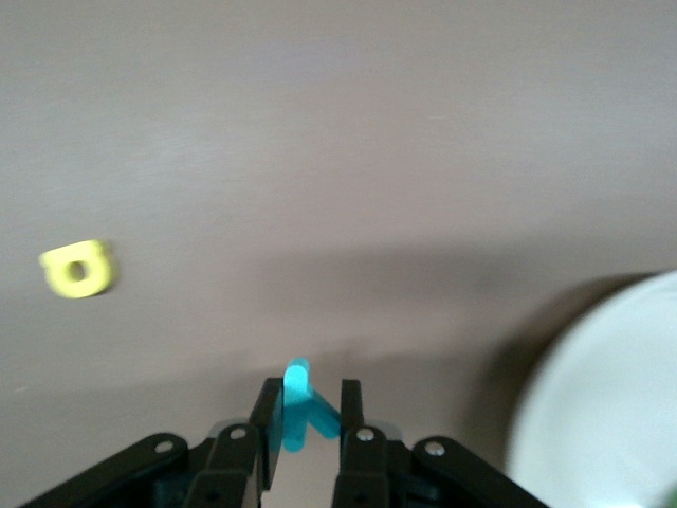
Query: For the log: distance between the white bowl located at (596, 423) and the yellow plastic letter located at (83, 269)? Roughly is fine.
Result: 274 mm or so.
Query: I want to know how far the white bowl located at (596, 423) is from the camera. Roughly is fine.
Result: About 216 mm from the camera.
